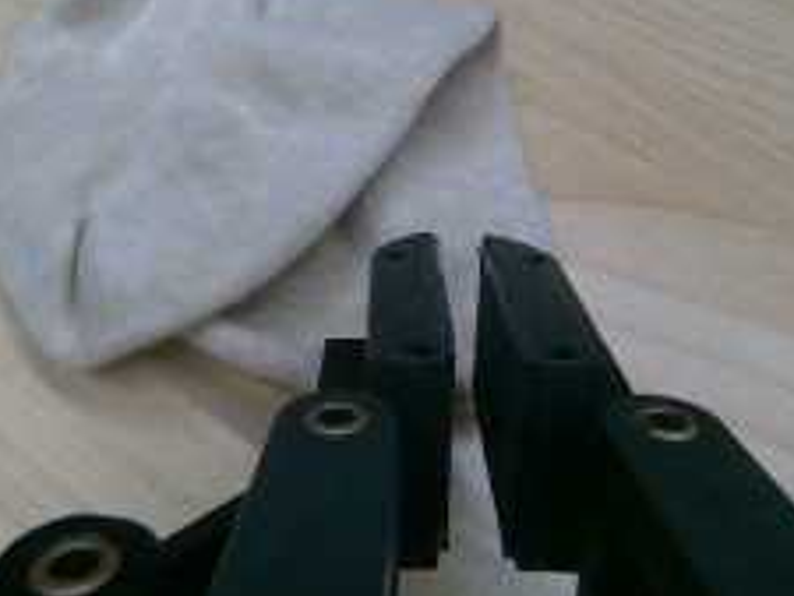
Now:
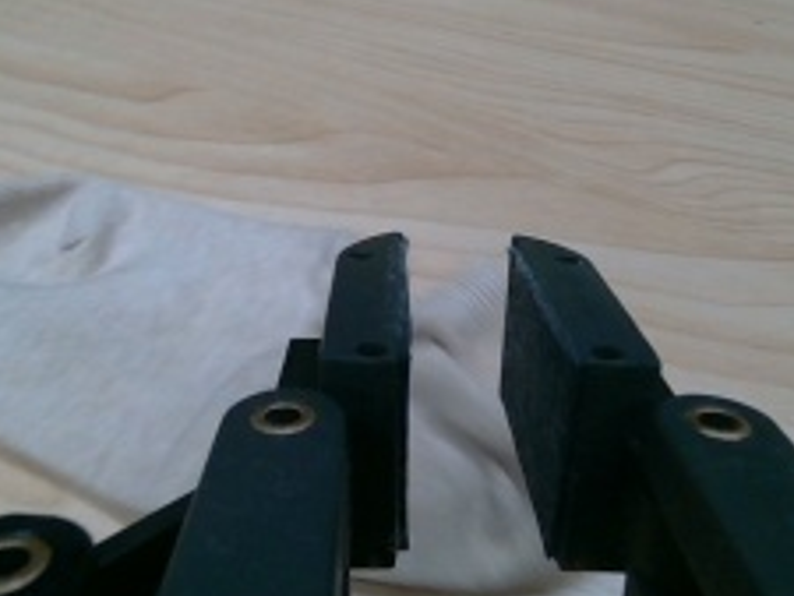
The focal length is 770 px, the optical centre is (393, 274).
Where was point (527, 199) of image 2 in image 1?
[768, 264]
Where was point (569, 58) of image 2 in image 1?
out of view
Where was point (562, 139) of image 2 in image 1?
out of view
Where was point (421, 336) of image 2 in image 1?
hidden
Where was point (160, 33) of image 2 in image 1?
out of view
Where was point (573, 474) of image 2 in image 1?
on the gripper
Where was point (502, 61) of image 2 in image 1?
[738, 22]
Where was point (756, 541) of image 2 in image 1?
on the gripper
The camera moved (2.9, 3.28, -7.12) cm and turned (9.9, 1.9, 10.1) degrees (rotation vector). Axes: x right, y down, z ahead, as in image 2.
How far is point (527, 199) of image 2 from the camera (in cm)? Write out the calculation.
In image 1: (768, 264)
Lens distortion: small
With the camera's turn undone = (768, 264) rotated by (-9.9, -1.9, -10.1) degrees = (743, 333)
Shift in x = 743 - 527 = 216 px
Pixels from centre = 743 - 393 = 350 px
Depth = (focal length * move right - pixels from centre * move ahead) / shift = (770 * 2.9 - 350 * (-7.12)) / 216 = (2233 - (-2492)) / 216 = 4725 / 216 = 21.9 cm
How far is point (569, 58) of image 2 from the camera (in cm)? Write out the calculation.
In image 1: out of view, so can't triangulate
Depth by eye: about 26.5 cm
